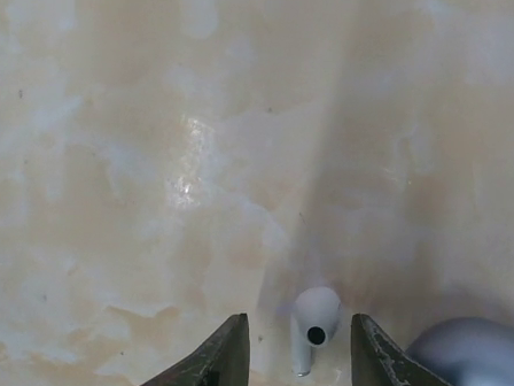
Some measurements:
Operator: hey which is nearer the gripper tips, the grey case seen at 498,372 or the white earbud seen at 313,326?
Robot: The white earbud
